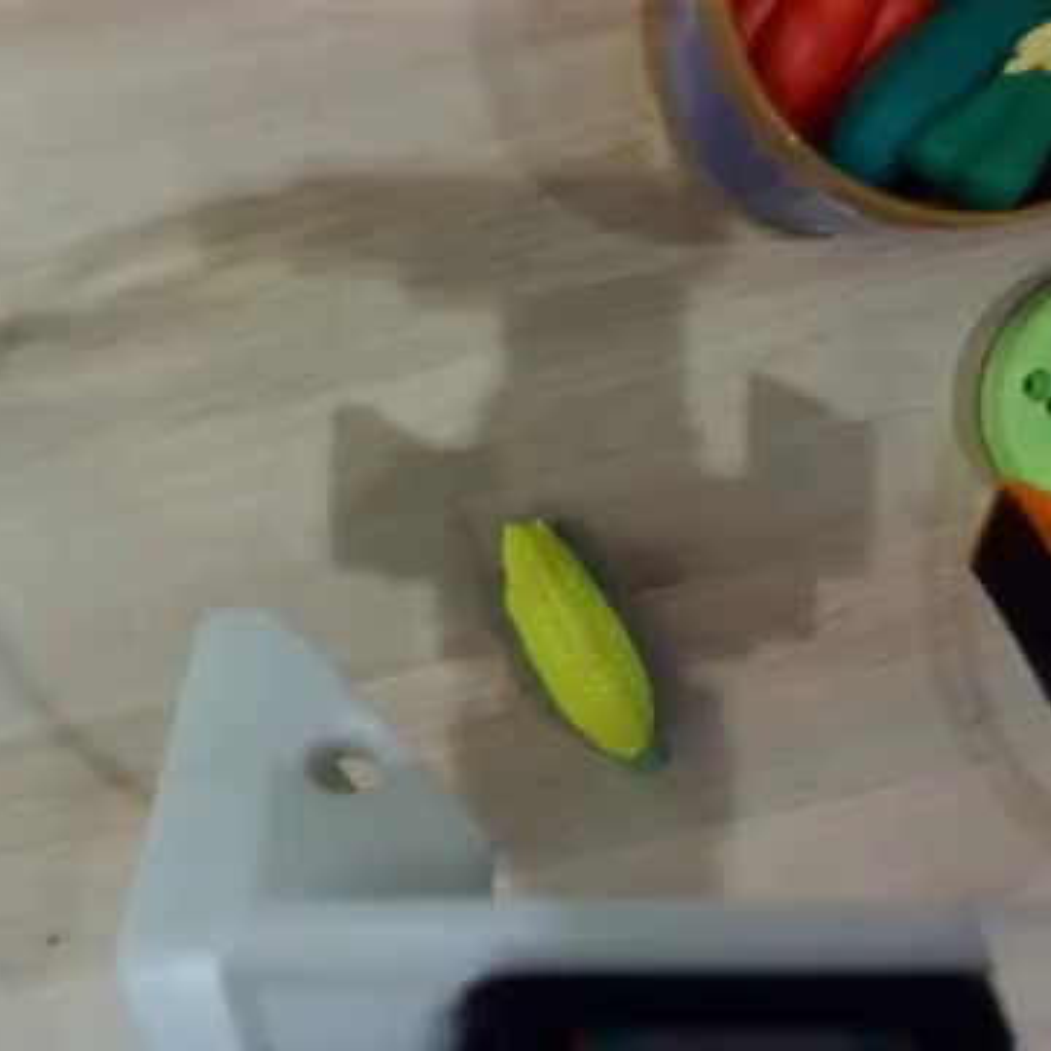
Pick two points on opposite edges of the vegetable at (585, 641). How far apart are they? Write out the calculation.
True span ≈ 3.4 cm
Opposite edges: (533, 669), (623, 621)
Apparent span = √((623 - 533)² + (669 - 621)²) = 102 px
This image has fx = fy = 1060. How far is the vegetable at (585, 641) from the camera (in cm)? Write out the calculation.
Depth = focal length · true span / apparent span = 1060 · 3.4 / 102 = 35.3 cm
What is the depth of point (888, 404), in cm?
37.5
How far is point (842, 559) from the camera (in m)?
0.374
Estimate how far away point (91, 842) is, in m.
0.365
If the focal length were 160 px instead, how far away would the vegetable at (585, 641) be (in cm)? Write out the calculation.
Depth = focal length · true span / apparent span = 160 · 3.4 / 102 = 5.3 cm
